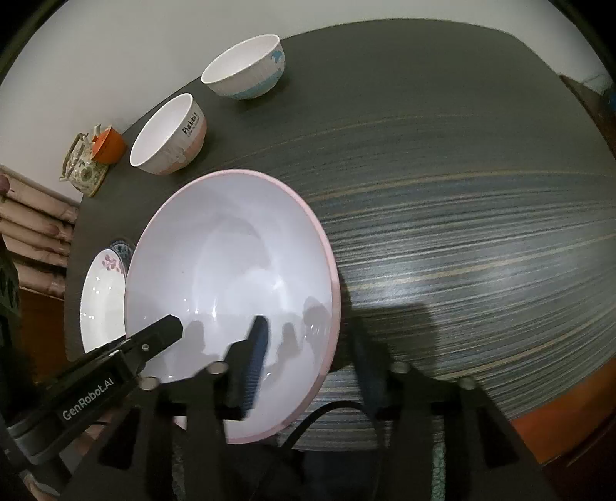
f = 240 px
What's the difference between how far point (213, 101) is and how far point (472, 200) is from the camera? Around 13.7 cm deeper.
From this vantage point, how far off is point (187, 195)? Around 12.2 cm.
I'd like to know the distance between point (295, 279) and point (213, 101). Best guess: 30.9 cm.
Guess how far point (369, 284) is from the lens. About 15.1 cm from the camera.
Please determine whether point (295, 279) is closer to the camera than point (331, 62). Yes
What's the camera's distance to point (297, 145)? Roughly 19.9 cm from the viewpoint.
